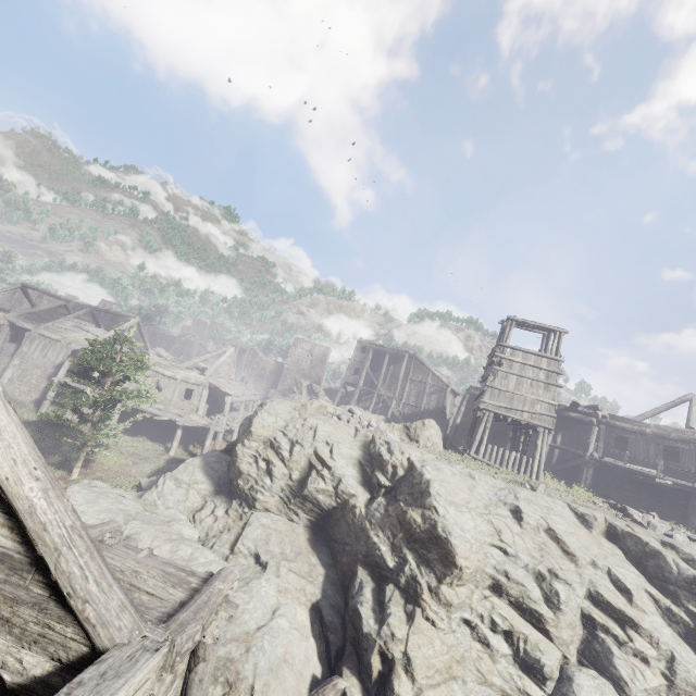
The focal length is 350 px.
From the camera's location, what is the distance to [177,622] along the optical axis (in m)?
3.90

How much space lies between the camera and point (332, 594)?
10.8 meters

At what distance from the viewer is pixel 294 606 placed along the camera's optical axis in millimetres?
10125

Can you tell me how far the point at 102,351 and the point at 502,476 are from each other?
19482 millimetres

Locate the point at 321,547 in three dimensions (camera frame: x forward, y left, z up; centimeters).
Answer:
(1218, 93, -698)

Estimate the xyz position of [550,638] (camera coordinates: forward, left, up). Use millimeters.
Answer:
(9242, -5386, -7726)

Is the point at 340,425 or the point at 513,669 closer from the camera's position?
the point at 513,669

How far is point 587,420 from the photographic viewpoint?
72.9 ft

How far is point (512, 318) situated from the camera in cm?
1991

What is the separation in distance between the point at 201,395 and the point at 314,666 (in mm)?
21758

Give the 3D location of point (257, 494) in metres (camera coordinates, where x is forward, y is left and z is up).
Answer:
(12.94, 3.38, -5.44)

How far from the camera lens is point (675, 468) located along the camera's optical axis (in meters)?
20.4

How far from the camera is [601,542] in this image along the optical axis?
11.9 m

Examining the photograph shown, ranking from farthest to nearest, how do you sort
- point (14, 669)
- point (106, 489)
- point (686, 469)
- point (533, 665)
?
point (686, 469)
point (106, 489)
point (533, 665)
point (14, 669)

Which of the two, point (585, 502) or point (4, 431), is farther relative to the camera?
point (585, 502)

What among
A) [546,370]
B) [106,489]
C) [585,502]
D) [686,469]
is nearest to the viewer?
[106,489]

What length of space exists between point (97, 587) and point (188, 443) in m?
25.7

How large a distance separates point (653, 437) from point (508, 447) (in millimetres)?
8319

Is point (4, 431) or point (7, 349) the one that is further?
point (7, 349)

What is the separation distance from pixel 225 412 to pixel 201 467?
12485 millimetres

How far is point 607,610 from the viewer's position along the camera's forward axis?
978cm

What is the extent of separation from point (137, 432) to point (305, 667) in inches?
923

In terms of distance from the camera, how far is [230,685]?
7.52m
